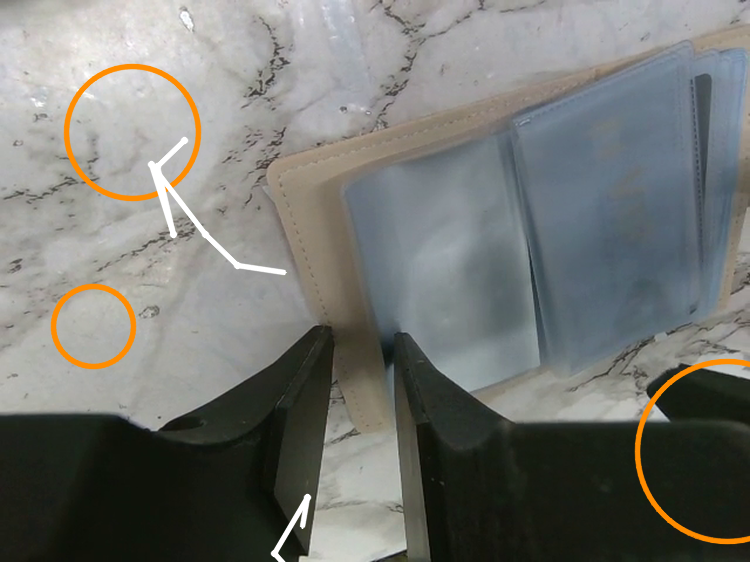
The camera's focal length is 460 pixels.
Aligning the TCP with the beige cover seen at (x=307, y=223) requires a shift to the left.
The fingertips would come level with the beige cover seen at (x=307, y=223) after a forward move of 2.0 centimeters.
